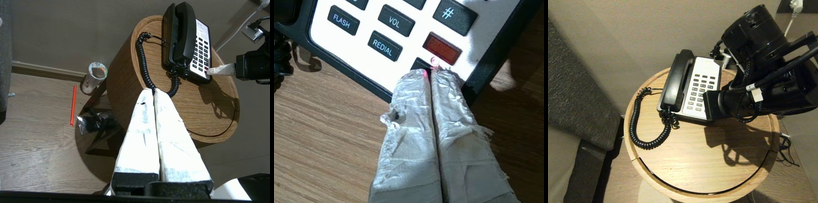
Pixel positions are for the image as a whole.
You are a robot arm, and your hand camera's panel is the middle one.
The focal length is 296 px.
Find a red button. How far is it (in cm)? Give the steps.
Position in the image: (442, 49)
Opposite edges: (426, 39), (457, 59)
Apparent span = sqrt((457 - 426)^2 + (59 - 39)^2) = 37 px
Real span ≈ 1.4 cm
Depth = focal length * real span / apparent span = 296 * 1.4 / 37 = 11.2 cm
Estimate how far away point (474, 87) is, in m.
0.12
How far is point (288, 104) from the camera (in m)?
0.18
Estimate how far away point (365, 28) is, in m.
0.12
